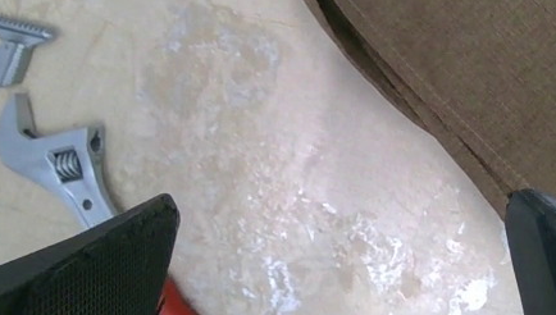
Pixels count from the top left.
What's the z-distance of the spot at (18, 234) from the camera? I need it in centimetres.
39.5
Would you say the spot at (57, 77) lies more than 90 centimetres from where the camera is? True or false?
False.
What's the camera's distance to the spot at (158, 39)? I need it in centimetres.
34.7
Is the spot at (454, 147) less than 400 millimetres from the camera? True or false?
True.
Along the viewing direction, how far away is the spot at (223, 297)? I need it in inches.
13.7
